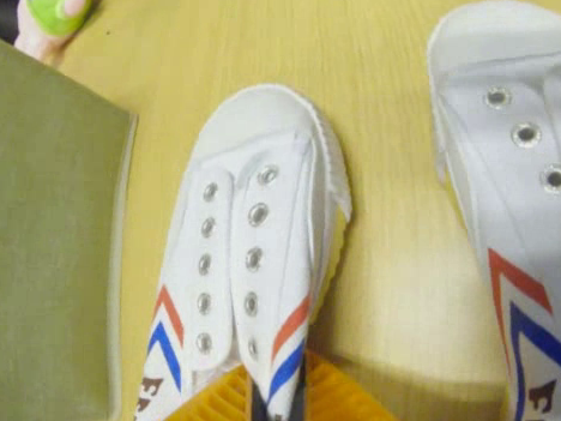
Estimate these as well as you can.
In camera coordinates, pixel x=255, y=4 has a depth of 275 millimeters.
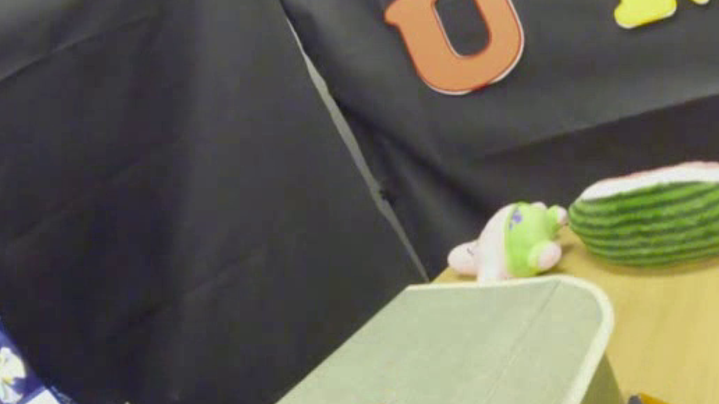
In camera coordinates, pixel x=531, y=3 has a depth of 720 millimeters.
